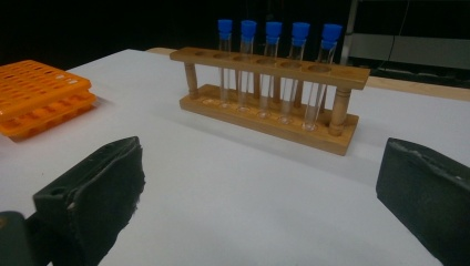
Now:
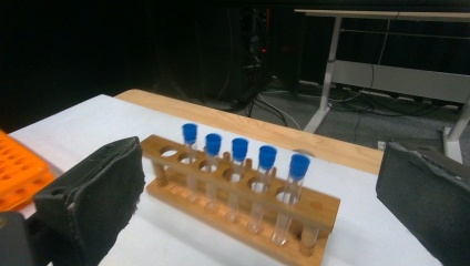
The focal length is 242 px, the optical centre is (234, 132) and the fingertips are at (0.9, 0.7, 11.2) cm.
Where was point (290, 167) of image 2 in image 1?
[323, 33]
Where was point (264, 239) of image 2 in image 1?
[294, 127]
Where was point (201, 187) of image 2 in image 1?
[232, 98]
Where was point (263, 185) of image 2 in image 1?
[295, 65]
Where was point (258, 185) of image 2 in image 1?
[291, 65]
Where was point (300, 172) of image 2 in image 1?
[333, 36]
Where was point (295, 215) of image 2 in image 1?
[327, 78]
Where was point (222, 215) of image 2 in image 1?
[253, 114]
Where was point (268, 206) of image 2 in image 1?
[301, 77]
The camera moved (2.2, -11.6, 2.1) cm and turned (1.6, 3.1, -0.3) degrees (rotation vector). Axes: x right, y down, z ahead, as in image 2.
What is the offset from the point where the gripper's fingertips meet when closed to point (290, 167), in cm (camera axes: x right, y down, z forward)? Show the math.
Match in image 1: (323, 33)
Lens distortion: small
With the camera's turn undone = (323, 33) rotated by (-1.6, -3.1, 0.3) degrees = (308, 43)
Disparity in y = 43 - 167 = -124 px
Pixels from centre = 43 - 132 = -89 px
Depth = (focal length * move down - pixels from centre * move ahead) / disparity = (242 * (-11.6) - (-89) * 2.1) / (-124) = (-2807.2 - (-186.9)) / (-124) = -2620.3 / (-124) = 21.1 cm
Right of the camera = (x - centre x) * depth / focal length = (290 - 234) * 21.1 / 242 = 4.9 cm
Down from the camera = (y - centre y) * depth / focal length = (167 - 132) * 21.1 / 242 = 3.1 cm
Offset = (right, down, depth) - fingertips = (4.9, 3.1, 21.1) - (0.9, 0.7, 11.2) = (4.0, 2.4, 9.9) cm
Is that point where the fingertips would close? no
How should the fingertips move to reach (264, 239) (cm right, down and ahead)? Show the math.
Match in image 1: (294, 127)
Lens distortion: small
With the camera's turn undone = (294, 127) rotated by (-1.6, -3.1, 0.3) degrees = (280, 134)
Disparity in y = 134 - 239 = -105 px
Pixels from centre = 134 - 132 = 2 px
Depth = (focal length * move down - pixels from centre * move ahead) / disparity = (242 * (-11.6) - 2 * 2.1) / (-105) = (-2807.2 - 4.2) / (-105) = -2811.4 / (-105) = 26.8 cm
Right of the camera ~ 3.3 cm
Down from the camera ~ 12.0 cm
Offset = (right, down, depth) - fingertips = (3.3, 12.0, 26.8) - (0.9, 0.7, 11.2) = (2.4, 11.3, 15.6) cm
Is that point where the fingertips would close? no
